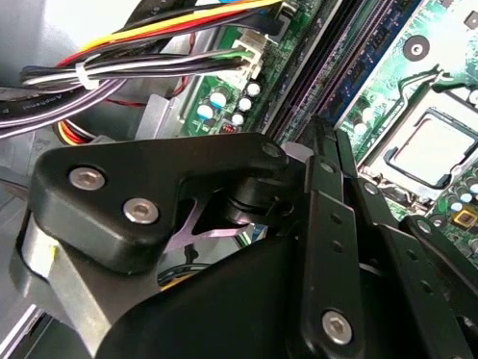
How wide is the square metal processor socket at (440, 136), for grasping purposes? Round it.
~6 centimetres.
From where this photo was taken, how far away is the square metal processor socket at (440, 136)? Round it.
~19 centimetres.
